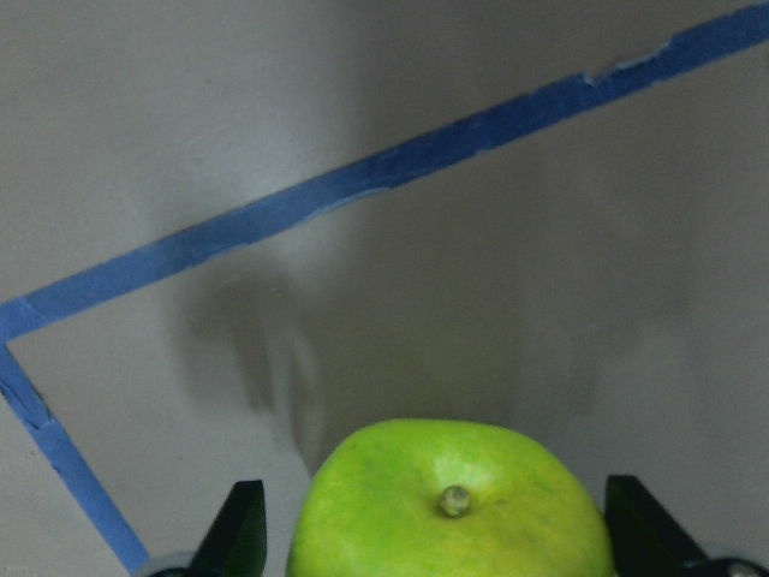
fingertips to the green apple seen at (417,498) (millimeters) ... 35
